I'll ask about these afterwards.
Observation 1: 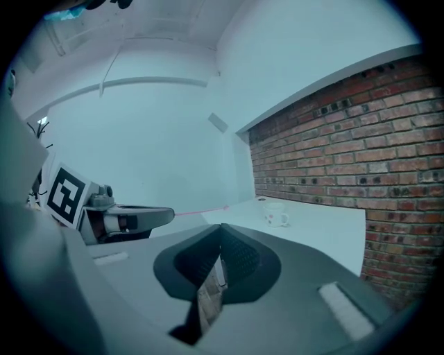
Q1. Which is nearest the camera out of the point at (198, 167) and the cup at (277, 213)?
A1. The cup at (277, 213)

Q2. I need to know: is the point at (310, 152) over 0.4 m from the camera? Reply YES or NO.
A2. YES

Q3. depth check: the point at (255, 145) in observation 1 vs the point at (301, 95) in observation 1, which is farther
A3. The point at (255, 145) in observation 1

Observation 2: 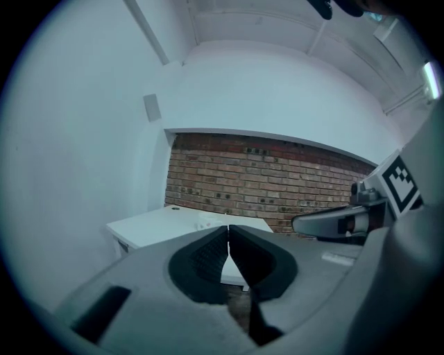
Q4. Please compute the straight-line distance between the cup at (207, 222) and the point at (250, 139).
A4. 0.736 m

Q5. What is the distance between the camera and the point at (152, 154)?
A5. 0.722 m

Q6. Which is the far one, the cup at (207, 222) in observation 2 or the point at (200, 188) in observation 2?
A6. The point at (200, 188) in observation 2

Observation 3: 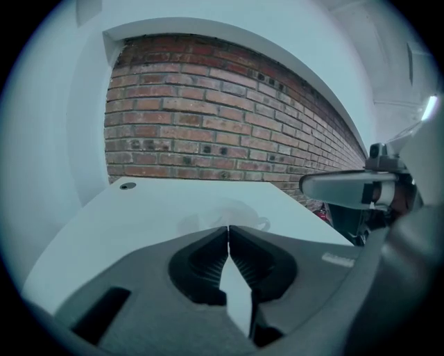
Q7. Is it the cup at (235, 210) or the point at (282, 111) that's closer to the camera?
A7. The cup at (235, 210)

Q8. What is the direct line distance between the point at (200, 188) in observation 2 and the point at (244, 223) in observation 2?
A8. 0.448 m

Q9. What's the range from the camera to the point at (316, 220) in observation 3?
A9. 0.285 m

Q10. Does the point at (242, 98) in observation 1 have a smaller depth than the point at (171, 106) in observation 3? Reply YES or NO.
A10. NO

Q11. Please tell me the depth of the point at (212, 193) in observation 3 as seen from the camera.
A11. 0.396 m

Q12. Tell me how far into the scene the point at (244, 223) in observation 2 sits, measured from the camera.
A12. 0.666 m

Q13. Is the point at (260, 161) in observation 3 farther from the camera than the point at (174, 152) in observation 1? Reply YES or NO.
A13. NO

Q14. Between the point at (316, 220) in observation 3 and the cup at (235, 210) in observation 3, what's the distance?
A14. 0.298 m

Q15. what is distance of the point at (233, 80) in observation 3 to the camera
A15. 0.370 m

